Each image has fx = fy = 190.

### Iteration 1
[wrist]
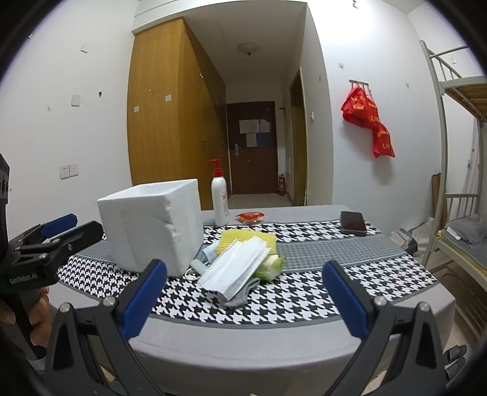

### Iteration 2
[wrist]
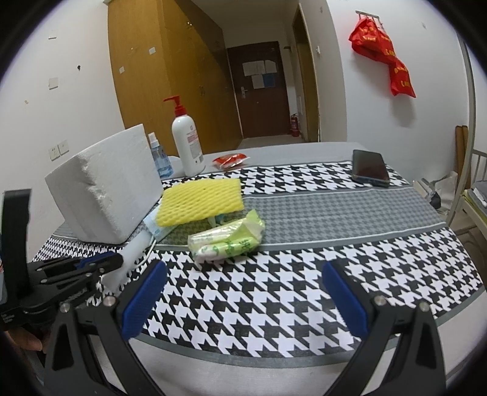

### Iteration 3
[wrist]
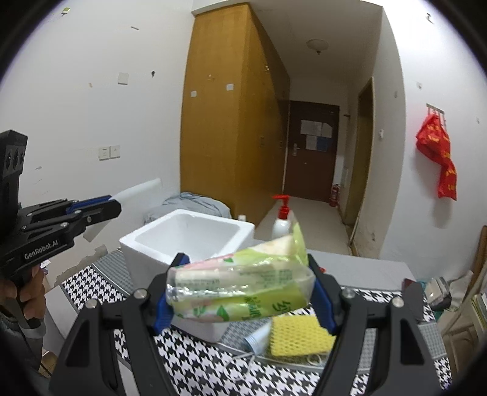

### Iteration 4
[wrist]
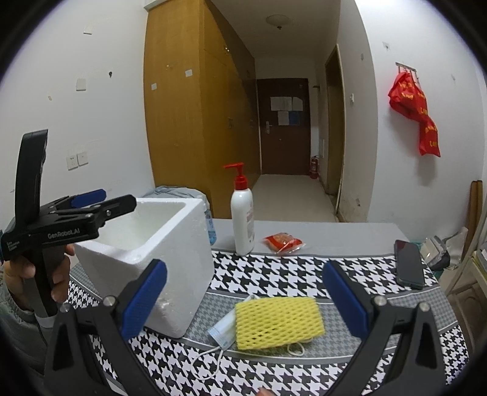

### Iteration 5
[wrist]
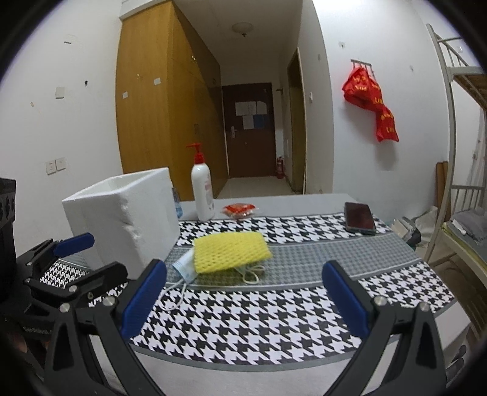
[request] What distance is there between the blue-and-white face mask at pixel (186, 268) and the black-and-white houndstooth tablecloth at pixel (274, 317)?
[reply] Approximately 150 mm.
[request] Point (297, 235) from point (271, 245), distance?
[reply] That's roughly 67 mm.
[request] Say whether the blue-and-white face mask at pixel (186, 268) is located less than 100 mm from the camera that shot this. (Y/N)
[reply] N.
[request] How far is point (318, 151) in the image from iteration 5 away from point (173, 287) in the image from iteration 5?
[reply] I'd say 1671 mm.
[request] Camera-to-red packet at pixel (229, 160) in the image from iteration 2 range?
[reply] Somewhere near 409 mm.
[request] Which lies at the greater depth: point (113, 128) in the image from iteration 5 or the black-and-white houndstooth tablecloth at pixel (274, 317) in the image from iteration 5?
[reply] Point (113, 128) in the image from iteration 5 is more distant.
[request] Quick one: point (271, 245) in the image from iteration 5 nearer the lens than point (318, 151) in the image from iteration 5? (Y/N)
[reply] Y.
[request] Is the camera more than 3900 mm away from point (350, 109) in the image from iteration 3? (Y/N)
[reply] N.
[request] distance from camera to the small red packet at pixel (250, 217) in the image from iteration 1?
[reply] Close to 559 mm.
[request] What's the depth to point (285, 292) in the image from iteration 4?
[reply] Roughly 301 mm.
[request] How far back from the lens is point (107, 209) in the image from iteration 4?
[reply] Depth: 136 mm.
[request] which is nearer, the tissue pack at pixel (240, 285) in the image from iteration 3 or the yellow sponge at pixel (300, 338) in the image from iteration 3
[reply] The tissue pack is closer.
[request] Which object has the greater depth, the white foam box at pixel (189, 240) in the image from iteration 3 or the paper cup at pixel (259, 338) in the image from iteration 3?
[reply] The more distant is the white foam box.
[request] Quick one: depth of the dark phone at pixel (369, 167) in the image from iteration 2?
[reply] Roughly 299 mm.
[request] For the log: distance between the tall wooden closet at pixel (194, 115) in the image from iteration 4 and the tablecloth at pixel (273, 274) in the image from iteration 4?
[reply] Looks like 1337 mm.
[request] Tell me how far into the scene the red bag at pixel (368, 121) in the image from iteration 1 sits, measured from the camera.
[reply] It's roughly 1091 mm from the lens.
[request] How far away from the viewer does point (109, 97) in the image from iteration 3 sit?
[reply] Roughly 803 mm.
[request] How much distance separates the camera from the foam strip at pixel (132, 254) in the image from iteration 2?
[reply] Around 207 mm.
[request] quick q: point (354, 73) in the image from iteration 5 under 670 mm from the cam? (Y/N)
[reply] N.
